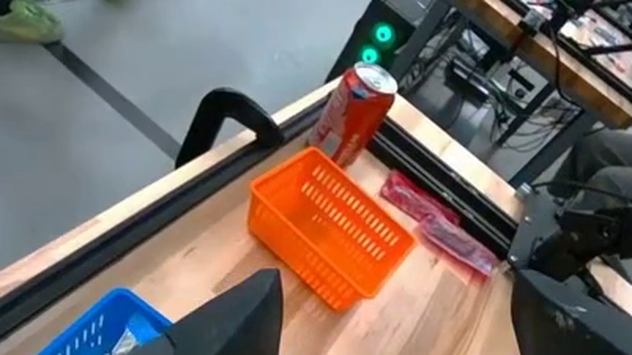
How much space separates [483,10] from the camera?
1.53m

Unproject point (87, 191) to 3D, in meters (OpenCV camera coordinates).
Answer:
(-0.648, 0.043, 1.506)

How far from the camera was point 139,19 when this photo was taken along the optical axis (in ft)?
7.20

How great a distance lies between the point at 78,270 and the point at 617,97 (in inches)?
60.74

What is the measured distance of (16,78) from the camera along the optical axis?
1687 mm

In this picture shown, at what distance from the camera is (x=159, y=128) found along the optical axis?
1.81m

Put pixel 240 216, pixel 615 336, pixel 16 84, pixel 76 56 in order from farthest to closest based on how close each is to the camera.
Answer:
pixel 76 56
pixel 16 84
pixel 240 216
pixel 615 336

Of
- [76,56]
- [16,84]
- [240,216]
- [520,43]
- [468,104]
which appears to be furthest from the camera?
[468,104]

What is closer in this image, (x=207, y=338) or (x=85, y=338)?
(x=207, y=338)

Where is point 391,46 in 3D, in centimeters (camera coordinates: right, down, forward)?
(32.2, -54.6, 215.8)

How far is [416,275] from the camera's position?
0.57m

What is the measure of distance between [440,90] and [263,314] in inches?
109.34

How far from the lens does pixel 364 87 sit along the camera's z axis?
56.5 cm

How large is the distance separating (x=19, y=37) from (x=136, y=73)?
0.37 m

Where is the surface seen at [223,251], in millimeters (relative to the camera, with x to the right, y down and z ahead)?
(-86, 70, 484)

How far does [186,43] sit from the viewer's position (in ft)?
7.29

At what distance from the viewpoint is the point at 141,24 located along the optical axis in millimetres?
2170

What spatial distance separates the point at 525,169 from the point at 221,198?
4.748ft

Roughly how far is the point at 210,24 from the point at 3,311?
2.22 metres

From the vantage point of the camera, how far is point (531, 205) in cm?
74.0

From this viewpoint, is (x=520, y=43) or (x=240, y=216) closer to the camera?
(x=240, y=216)

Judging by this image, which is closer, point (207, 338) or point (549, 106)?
point (207, 338)

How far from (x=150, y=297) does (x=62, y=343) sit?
10.8cm
